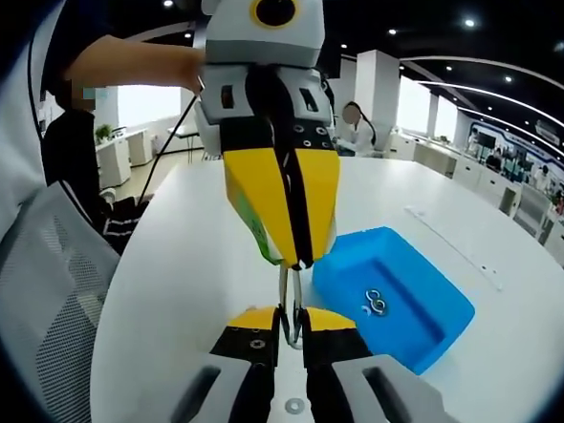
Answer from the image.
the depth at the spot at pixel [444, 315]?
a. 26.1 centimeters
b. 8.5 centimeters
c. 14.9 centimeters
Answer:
c
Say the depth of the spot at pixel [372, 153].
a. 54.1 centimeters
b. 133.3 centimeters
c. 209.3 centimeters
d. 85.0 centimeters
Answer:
c
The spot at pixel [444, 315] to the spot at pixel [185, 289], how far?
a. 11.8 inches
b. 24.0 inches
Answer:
a
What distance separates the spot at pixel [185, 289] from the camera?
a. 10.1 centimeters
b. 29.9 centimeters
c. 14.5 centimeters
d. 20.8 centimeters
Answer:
d
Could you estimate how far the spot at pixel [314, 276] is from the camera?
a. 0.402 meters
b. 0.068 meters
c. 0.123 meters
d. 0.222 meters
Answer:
d
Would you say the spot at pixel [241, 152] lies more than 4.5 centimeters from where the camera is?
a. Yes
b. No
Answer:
a
